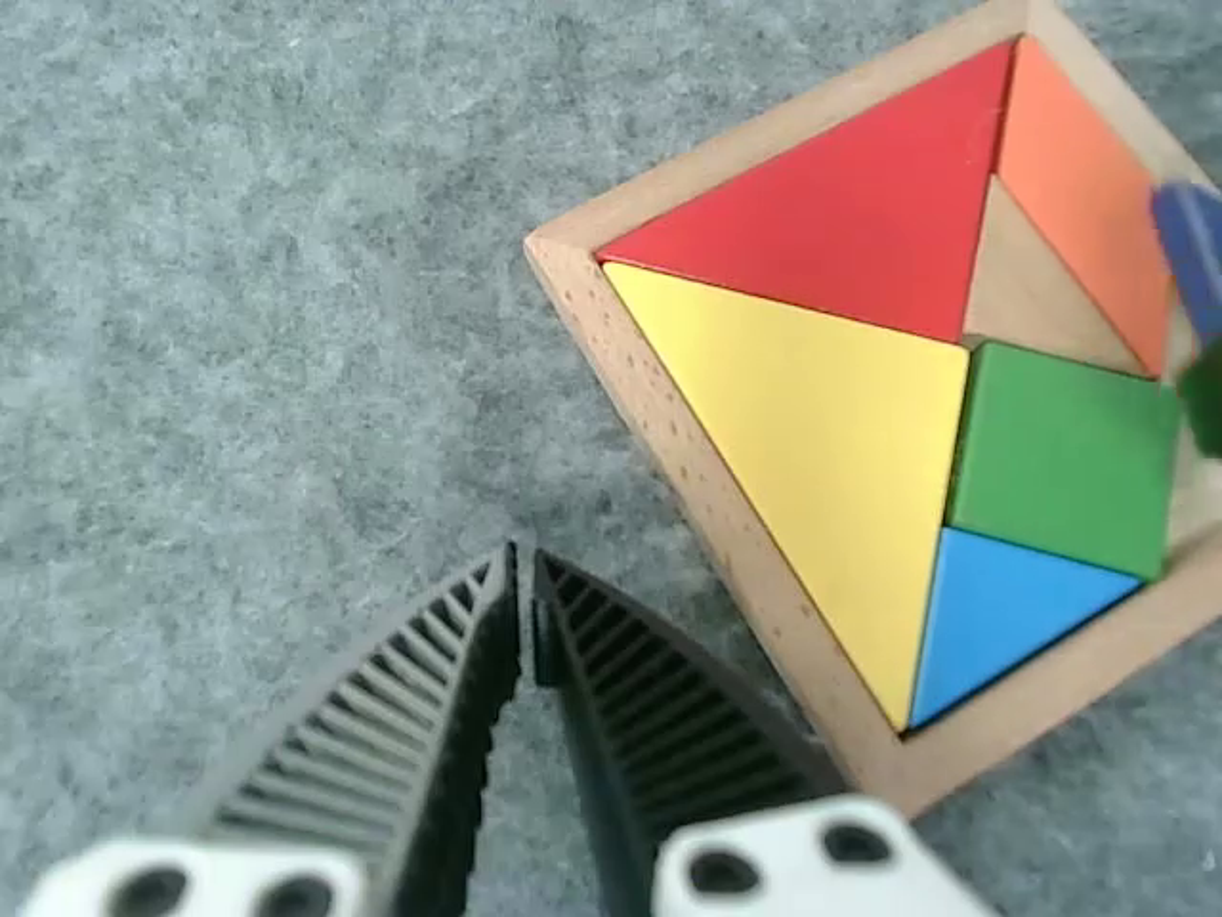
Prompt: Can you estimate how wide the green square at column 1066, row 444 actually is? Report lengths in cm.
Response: 3.6 centimeters.

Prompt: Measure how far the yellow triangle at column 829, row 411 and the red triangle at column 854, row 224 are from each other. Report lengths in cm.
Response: 3.8 centimeters.

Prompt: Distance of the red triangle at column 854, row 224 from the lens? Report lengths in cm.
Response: 16.3 centimeters.

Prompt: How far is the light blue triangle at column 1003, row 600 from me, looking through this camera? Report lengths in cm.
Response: 14.5 centimeters.

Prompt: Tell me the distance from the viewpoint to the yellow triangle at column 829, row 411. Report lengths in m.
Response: 0.153 meters.

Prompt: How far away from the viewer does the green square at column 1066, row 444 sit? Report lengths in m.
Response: 0.150 meters.

